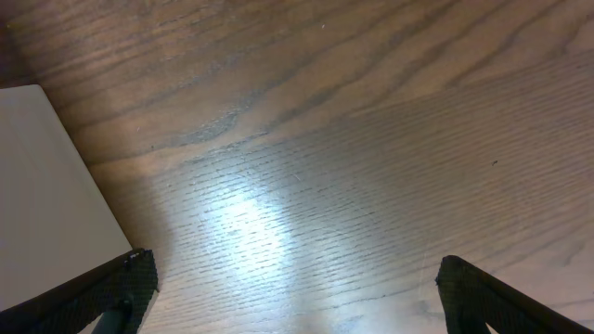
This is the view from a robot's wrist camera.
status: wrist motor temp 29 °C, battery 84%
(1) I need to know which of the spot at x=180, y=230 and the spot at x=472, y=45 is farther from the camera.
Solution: the spot at x=180, y=230
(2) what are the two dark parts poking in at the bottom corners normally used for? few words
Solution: gripping and picking up objects
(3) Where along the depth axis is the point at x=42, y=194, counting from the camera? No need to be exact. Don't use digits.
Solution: eighteen centimetres
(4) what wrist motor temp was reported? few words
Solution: 29 °C
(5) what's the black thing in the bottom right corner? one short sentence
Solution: It's one of the gripper's fingers.
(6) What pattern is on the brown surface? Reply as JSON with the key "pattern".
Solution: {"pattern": "wood grain"}
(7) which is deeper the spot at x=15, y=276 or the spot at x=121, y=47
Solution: the spot at x=121, y=47
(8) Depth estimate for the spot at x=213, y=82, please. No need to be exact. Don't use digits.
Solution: twenty centimetres
